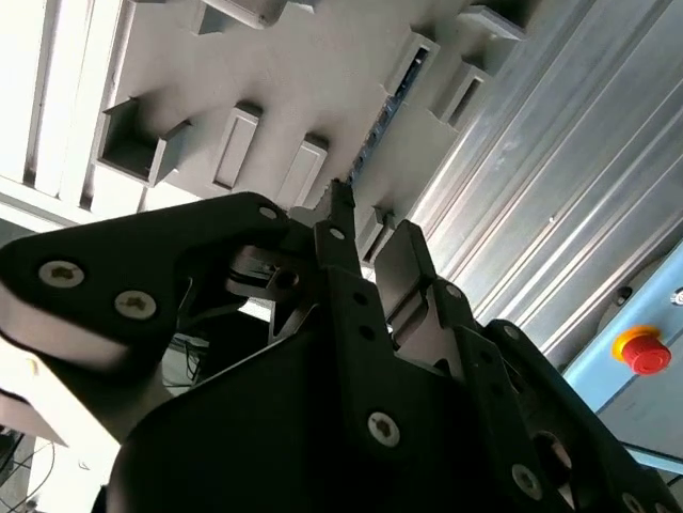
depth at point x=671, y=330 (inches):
12.5
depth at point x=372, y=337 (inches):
3.4
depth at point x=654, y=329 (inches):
12.4
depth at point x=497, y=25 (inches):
8.4
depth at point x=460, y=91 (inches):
9.5
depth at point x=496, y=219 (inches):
12.4
